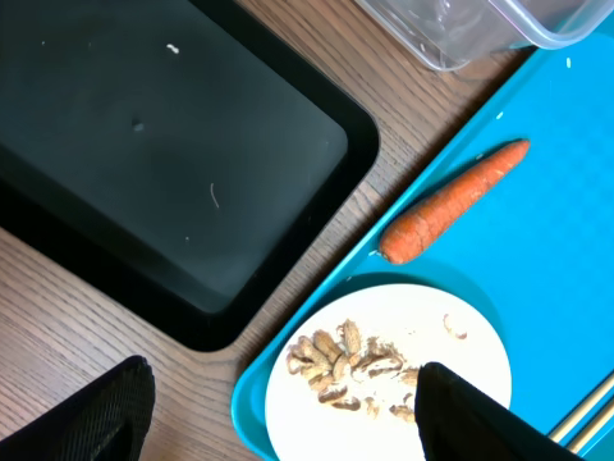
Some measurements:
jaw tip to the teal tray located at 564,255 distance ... 0.312 metres
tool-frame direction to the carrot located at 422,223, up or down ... Down
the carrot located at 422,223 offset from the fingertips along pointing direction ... 0.180 metres
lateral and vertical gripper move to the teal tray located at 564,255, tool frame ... Right: 0.216 metres, then down: 0.085 metres
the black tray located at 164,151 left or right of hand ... Left
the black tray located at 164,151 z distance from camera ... 0.279 metres
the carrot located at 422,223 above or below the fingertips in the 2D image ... Above
